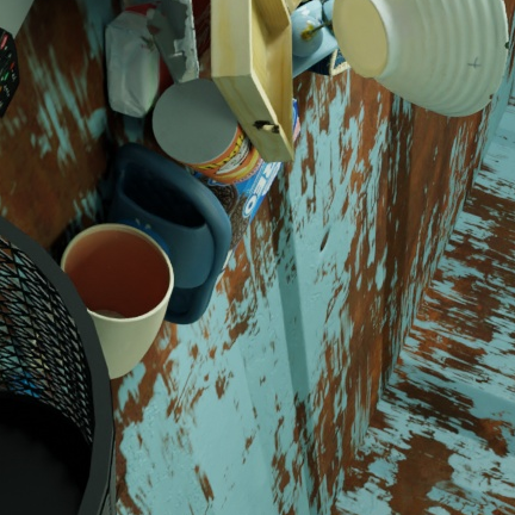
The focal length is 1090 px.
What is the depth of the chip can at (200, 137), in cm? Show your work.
Edges: (172, 85), (234, 184)
Physical size across the line of sight ≈ 9.4 cm
Size in the image = √((234 - 172)² + (184 - 85)²) = 117 px
Distance = focal length · physical size / size in the image = 1090 · 9.4 / 117 = 87.6 cm
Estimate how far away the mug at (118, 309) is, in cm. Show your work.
Edges: (81, 230), (139, 362)
Physical size across the line of sight ≈ 10.7 cm
Size in the image = √((139 - 81)² + (362 - 230)²) = 144 px
Distance = focal length · physical size / size in the image = 1090 · 10.7 / 144 = 81.0 cm
